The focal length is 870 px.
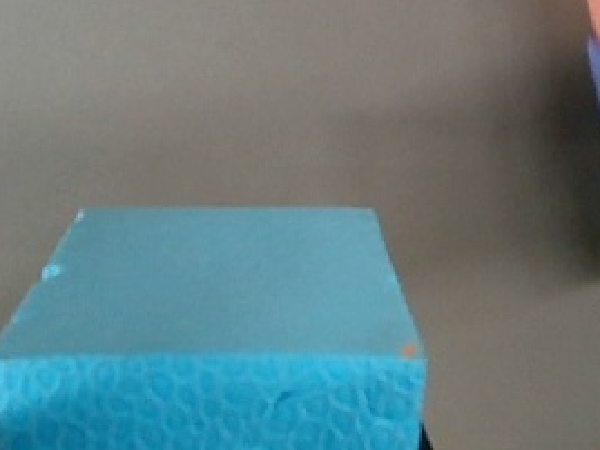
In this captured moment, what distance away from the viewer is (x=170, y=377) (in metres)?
0.115

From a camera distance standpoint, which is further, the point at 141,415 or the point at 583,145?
the point at 583,145

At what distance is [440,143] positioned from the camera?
0.263 metres

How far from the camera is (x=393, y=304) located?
5.19 inches

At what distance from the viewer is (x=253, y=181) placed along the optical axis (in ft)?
0.892

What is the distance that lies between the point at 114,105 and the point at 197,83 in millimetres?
27

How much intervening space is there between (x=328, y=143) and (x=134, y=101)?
61 mm

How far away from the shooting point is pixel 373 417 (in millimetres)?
119

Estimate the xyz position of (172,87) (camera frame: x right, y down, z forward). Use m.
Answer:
(-0.039, -0.042, 0.261)

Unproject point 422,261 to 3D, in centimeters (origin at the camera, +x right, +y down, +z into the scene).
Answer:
(3.9, 1.1, 28.0)

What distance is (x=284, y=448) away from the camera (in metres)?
0.120

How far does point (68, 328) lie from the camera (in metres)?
0.121

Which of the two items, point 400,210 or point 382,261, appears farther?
point 400,210

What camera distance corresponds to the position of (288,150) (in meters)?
0.267

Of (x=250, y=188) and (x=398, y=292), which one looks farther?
(x=250, y=188)

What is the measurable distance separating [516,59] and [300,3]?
65 millimetres

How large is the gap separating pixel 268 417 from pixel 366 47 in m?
0.156
